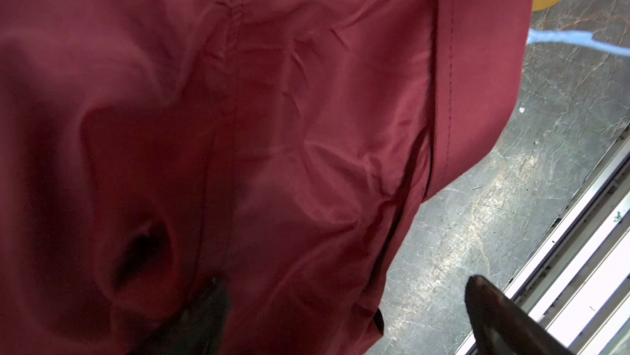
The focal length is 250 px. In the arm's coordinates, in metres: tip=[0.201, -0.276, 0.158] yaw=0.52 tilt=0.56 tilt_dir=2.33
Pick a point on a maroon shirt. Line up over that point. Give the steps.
Maroon shirt: pixel (249, 90)
Going straight down, the gripper lands at: (369, 218)
Error right in the image ≈ -0.045 m
Error up in the image ≈ 0.076 m
Image right, in the arm's axes = (cos(yaw), sin(yaw)) = (cos(0.52), sin(0.52)) = (0.868, 0.497)
Image up, in the arm's axes = (-sin(yaw), cos(yaw)) = (-0.497, 0.868)
Move = error right × image right + error up × image up = -0.045 × (0.868, 0.497) + 0.076 × (-0.497, 0.868) = (-0.077, 0.044) m
Goal = tip + move = (0.201, -0.276) + (-0.077, 0.044) = (0.124, -0.232) m
Distance to move = √((-0.077)² + 0.044²) = 0.089 m
Lined up to begin with (within 0.02 m)? 0.089 ≥ 0.02, so no
